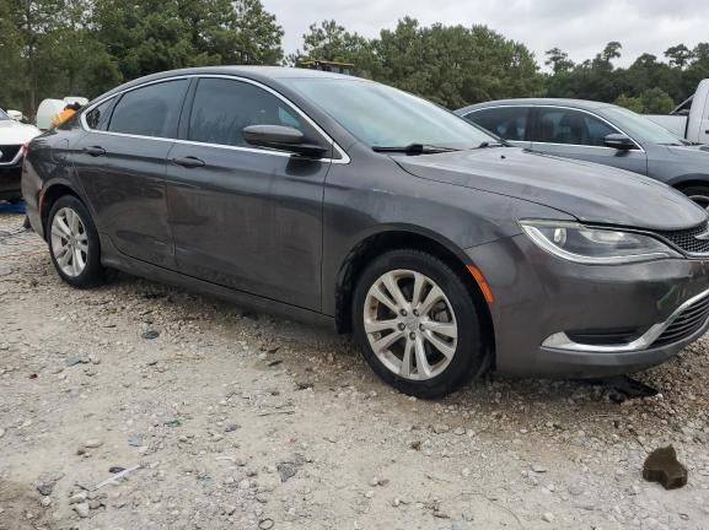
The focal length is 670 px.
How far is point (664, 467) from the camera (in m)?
2.58
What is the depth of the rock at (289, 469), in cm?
266.6
